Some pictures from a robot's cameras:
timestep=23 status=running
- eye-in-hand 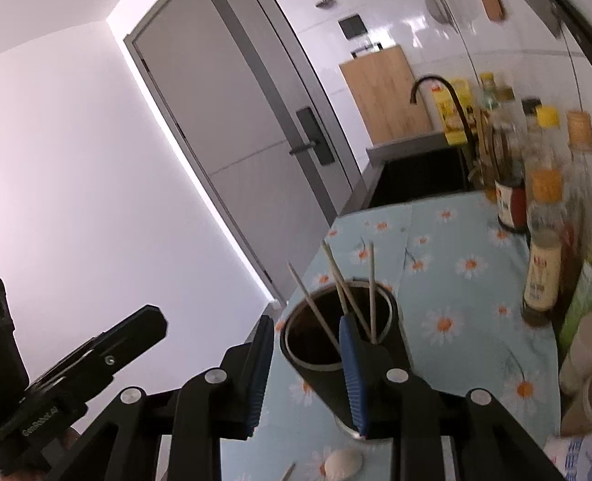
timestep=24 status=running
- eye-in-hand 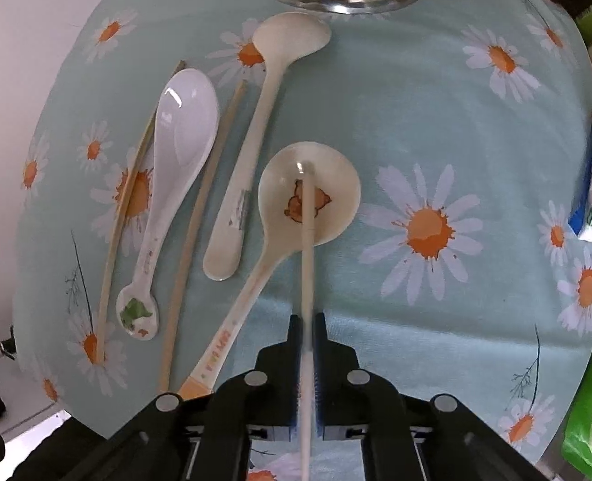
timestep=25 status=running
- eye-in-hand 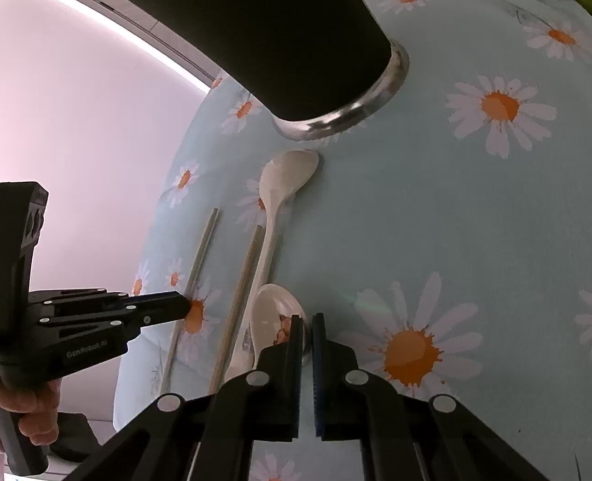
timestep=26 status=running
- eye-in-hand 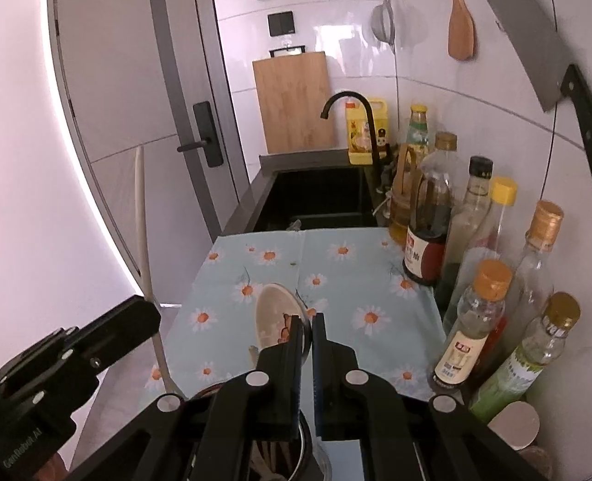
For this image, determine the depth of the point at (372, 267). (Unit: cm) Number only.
53.0
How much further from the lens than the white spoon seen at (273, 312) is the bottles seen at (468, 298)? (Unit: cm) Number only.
8.7
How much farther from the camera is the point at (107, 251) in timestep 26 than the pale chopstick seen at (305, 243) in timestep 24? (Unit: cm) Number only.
131.6
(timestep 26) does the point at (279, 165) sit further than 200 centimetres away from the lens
no
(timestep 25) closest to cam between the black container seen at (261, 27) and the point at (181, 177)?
black container seen at (261, 27)
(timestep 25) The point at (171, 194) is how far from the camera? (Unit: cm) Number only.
30.1
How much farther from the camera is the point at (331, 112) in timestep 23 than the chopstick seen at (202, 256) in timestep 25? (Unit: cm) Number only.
88.8
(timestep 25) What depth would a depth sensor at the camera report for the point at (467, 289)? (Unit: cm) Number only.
9.7
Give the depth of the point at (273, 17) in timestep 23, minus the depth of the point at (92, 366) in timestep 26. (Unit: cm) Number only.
82.2
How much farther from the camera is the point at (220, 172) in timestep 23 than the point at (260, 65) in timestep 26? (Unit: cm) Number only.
70.4
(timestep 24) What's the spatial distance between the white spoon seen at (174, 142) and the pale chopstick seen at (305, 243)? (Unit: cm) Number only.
8.0
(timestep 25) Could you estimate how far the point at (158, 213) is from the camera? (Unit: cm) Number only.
30.8
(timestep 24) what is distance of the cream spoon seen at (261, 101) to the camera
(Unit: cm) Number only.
12.7
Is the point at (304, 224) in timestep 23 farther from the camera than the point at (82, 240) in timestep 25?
yes
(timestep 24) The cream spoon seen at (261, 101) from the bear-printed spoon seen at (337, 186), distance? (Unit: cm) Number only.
5.9
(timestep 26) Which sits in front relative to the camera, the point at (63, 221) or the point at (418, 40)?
point at (418, 40)
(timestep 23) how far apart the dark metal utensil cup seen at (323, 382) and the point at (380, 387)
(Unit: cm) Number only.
15.1
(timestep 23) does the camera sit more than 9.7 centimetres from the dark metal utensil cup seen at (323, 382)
yes
